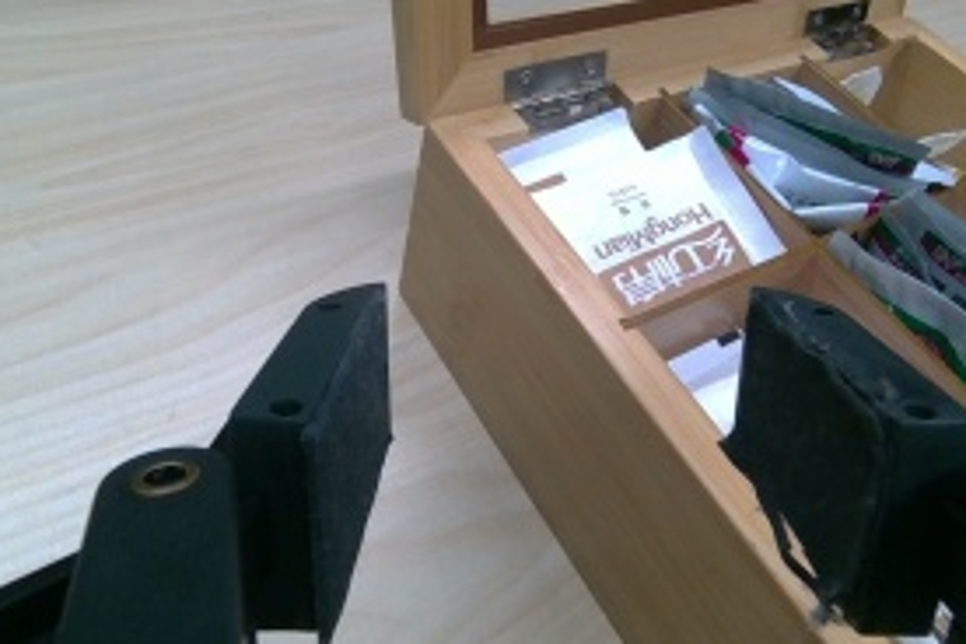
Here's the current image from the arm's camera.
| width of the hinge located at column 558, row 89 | 20 millimetres. |
